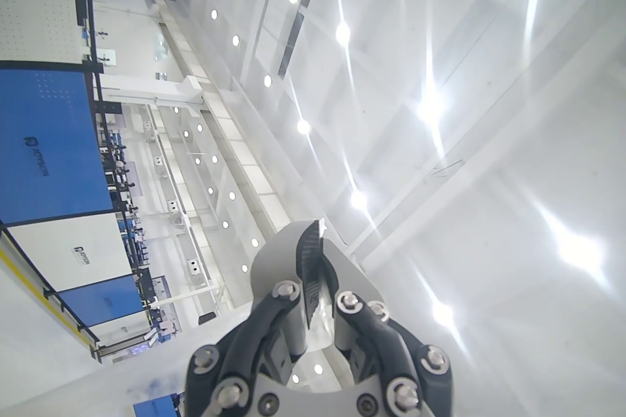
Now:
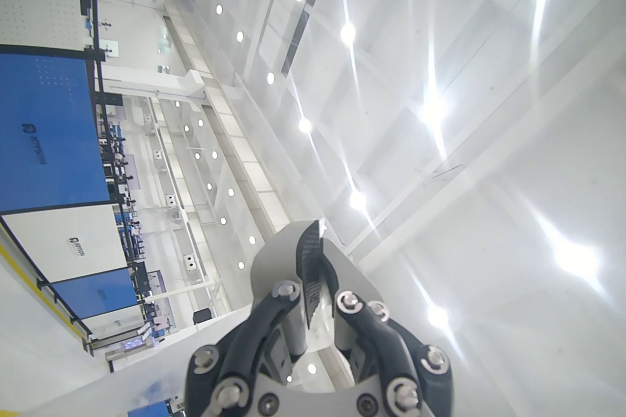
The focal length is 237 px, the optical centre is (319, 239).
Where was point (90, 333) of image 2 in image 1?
[98, 340]
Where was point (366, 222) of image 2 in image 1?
[367, 221]
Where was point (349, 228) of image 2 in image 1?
[350, 228]
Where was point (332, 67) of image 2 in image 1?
[328, 68]
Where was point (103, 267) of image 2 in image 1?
[108, 274]
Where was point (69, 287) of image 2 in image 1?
[75, 295]
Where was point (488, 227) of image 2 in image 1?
[490, 222]
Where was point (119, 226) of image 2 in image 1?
[122, 234]
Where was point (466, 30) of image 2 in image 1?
[461, 25]
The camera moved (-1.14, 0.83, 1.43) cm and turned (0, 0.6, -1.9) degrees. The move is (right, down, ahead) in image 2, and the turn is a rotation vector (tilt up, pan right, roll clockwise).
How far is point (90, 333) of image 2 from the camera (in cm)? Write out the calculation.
In image 1: (98, 340)
Lens distortion: too large to triangulate
Estimated depth ≈ 424.3 cm
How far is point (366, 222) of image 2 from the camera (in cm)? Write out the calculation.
In image 1: (367, 221)
Lens distortion: small
Corrected for the turn = (367, 221) rotated by (0, -0.6, 1.9) degrees = (365, 223)
Disparity in x = 365 - 366 = -1 px, too small to triangulate
Estimated depth ≈ 610.8 cm
